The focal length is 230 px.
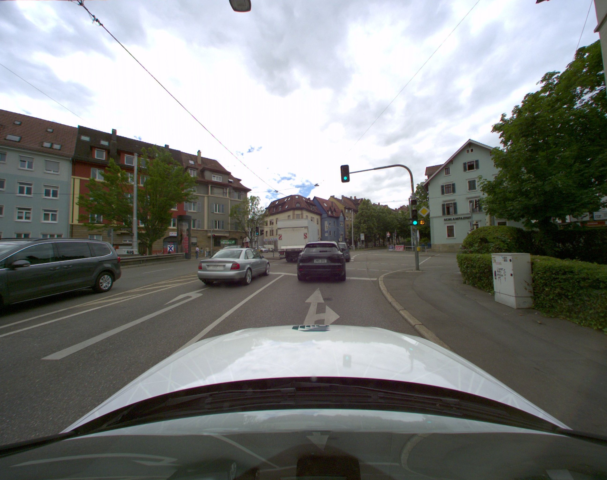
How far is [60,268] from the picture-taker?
232 inches

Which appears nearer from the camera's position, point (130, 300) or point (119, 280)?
point (130, 300)

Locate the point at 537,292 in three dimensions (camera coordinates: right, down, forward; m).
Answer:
(4.27, 0.99, 4.22)

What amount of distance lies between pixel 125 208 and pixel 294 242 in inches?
607

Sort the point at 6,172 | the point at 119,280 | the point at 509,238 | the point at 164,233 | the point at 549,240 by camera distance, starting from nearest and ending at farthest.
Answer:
the point at 509,238 < the point at 119,280 < the point at 549,240 < the point at 164,233 < the point at 6,172

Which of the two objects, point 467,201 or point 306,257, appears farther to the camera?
point 467,201

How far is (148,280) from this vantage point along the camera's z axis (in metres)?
9.60

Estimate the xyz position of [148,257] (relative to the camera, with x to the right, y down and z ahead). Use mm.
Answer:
(-12922, 1528, 18425)

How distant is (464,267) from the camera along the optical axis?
6644 millimetres

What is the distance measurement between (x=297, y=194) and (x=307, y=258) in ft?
189

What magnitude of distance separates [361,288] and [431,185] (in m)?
36.4

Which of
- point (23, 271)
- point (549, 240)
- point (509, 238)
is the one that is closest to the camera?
point (23, 271)

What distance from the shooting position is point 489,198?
9.36 meters

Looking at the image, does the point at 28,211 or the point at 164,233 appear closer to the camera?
the point at 164,233

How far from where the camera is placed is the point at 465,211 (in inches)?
1347

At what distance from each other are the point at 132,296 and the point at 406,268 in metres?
12.2

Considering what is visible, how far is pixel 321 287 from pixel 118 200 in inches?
842

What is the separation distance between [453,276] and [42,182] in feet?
154

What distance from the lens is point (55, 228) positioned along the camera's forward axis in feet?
101

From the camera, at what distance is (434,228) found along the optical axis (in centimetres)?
3673

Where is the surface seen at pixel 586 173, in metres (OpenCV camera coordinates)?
(9.21, -2.12, 7.50)

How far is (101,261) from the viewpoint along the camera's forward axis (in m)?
7.22

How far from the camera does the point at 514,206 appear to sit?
794 centimetres
